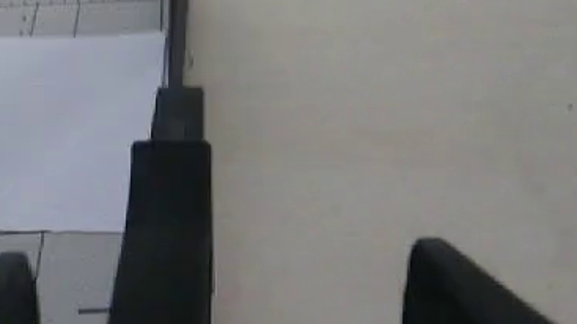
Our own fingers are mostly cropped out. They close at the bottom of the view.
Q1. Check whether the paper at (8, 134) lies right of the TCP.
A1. no

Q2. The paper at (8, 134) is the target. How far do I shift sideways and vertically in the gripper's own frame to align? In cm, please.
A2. 8 centimeters to the left; 5 centimeters down

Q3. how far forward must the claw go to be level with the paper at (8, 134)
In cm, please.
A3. 19 centimeters

